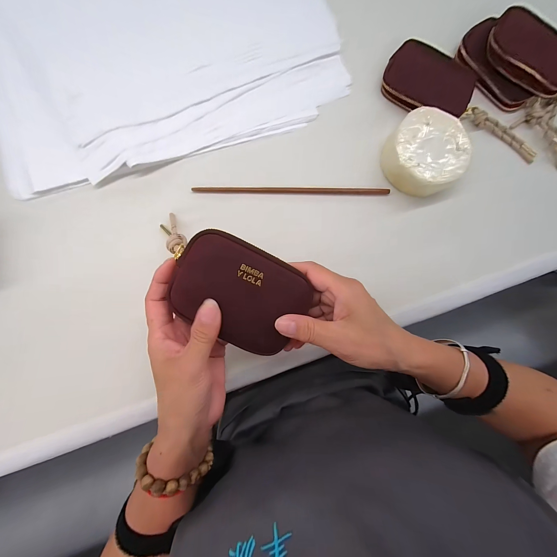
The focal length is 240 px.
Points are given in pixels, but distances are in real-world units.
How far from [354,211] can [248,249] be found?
185 mm

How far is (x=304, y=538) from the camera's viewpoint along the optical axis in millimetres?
139

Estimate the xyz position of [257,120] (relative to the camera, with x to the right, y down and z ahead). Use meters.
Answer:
(-0.026, -0.198, 0.301)

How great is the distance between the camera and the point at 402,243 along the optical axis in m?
0.318

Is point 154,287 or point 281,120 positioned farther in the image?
point 281,120

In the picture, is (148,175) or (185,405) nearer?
(185,405)

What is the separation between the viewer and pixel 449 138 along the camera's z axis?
28.5cm

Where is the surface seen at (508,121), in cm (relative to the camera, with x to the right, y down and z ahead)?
(31.4, -21.4, 32.8)

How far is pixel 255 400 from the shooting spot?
0.318 meters

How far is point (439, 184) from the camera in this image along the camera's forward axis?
279 millimetres

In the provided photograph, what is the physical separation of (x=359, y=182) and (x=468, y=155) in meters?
0.124

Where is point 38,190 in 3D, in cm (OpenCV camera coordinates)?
(-27.3, -10.0, 27.3)

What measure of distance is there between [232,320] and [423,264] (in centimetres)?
26.2

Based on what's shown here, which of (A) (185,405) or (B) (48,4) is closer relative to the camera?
(A) (185,405)

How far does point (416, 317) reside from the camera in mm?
314

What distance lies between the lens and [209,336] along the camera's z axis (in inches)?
7.53

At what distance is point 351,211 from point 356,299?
16.9 centimetres

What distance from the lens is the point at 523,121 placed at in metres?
0.332

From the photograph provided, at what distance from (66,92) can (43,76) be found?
0.112 ft

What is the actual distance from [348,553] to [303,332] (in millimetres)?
125

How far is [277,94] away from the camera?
305mm
